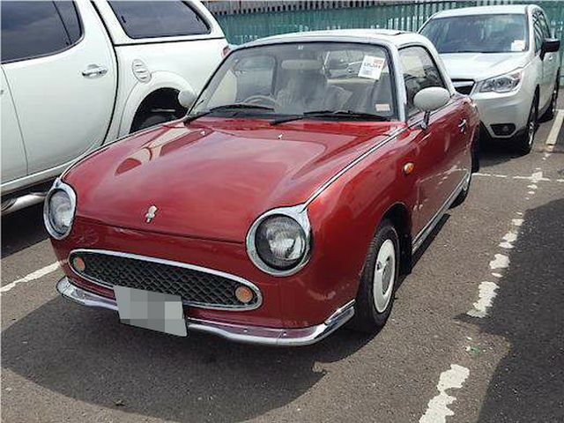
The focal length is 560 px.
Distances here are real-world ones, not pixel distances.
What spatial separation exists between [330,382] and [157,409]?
32.5 inches

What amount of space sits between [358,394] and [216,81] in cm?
244

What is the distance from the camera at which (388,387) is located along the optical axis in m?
2.65

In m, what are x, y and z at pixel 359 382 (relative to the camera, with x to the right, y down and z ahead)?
(0.37, 0.83, 2.70)

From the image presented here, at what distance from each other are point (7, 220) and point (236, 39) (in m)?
10.2

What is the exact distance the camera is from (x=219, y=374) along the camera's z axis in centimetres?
278

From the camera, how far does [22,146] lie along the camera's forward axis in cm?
425

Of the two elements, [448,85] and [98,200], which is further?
[448,85]

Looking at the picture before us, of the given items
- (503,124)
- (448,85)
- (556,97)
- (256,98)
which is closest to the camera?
(256,98)

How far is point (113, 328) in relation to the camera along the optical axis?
3.21m

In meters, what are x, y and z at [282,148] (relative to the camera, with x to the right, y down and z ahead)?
(0.00, -0.34, 2.98)

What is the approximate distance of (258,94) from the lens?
374 cm

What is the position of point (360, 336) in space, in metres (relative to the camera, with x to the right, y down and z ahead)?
(0.43, 0.68, 3.03)

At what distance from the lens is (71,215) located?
279cm

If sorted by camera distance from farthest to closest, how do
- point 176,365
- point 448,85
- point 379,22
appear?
point 379,22, point 448,85, point 176,365

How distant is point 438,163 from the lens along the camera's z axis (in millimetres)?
3660

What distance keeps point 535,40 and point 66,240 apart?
6481mm

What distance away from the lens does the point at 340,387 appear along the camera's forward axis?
266cm

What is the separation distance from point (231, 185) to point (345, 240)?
597 mm

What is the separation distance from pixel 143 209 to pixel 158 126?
1351mm

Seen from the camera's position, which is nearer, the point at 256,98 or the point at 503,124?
the point at 256,98

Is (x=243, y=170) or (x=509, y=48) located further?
(x=509, y=48)

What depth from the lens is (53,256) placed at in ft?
14.1
